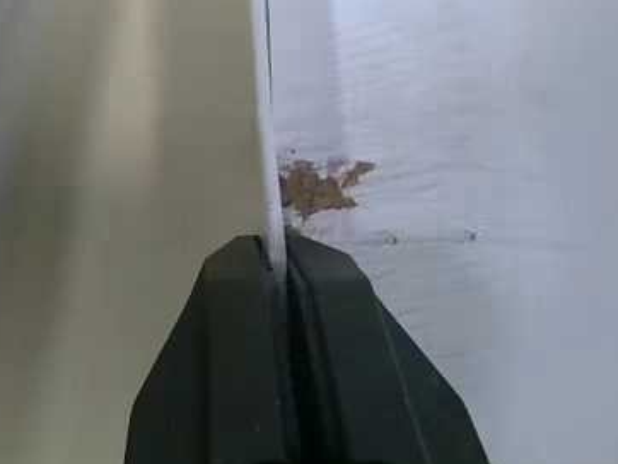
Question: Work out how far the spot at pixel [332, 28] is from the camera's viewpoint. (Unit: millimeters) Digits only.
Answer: 126

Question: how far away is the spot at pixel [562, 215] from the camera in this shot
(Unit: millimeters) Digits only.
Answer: 122

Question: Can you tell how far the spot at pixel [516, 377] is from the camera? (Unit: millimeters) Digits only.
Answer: 114

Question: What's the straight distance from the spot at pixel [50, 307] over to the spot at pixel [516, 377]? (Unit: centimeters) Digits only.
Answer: 8

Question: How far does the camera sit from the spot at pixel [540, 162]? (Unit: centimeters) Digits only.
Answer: 12

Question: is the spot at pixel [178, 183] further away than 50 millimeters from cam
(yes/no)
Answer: yes

